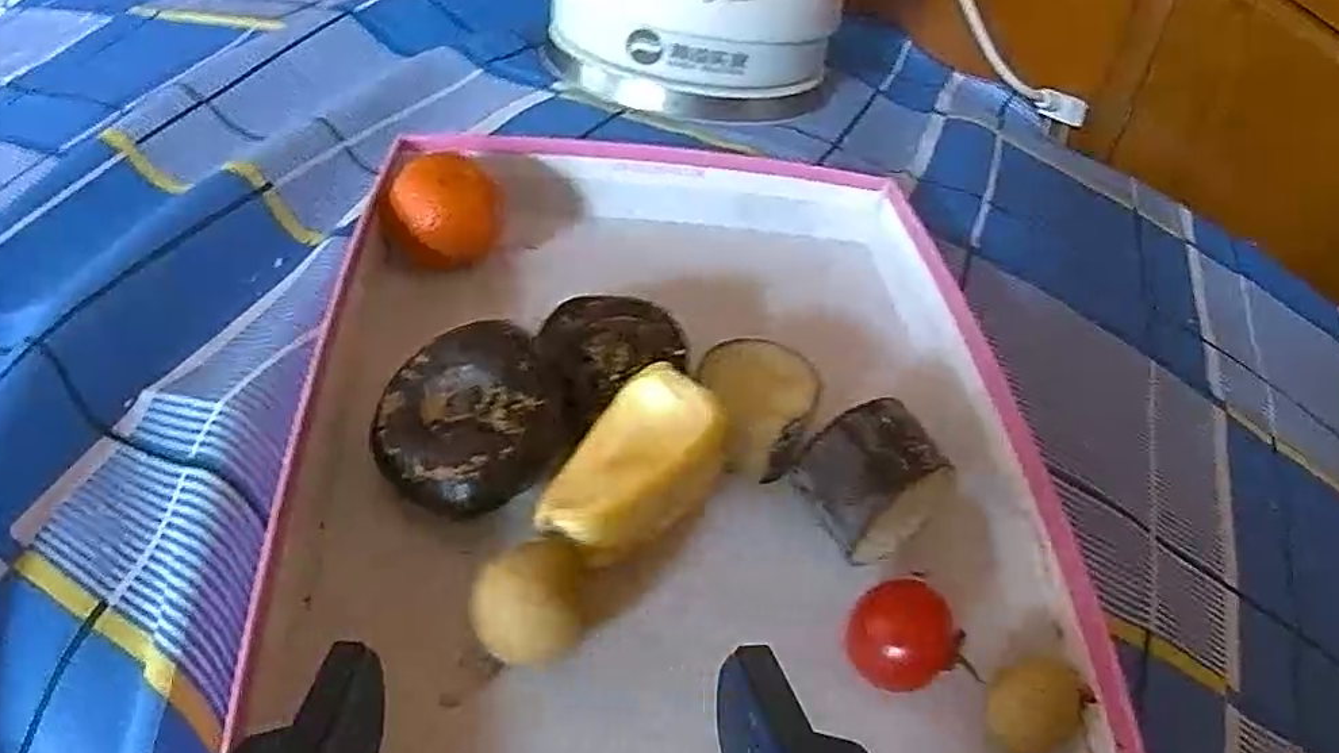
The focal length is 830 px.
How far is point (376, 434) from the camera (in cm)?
20.1
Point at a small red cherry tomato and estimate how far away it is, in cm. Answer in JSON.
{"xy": [902, 634], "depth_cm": 16.7}
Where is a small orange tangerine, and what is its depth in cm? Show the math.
Location: (440, 208)
Edge pixels: (379, 210), (503, 210)
Size in the image = 503 − 379 = 124 px
Physical size ≈ 4.0 cm
Distance from the camera = focal length × physical size / size in the image = 830 × 4.0 / 124 = 26.8 cm
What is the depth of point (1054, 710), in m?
0.16
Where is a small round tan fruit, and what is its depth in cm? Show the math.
Location: (528, 600)
Edge pixels: (520, 665), (532, 540)
Size in the image = √((532 − 520)² + (665 − 540)²) = 126 px
Physical size ≈ 2.7 cm
Distance from the camera = focal length × physical size / size in the image = 830 × 2.7 / 126 = 17.8 cm
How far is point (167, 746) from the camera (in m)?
0.15
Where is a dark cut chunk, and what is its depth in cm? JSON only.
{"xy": [873, 458], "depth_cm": 18.5}
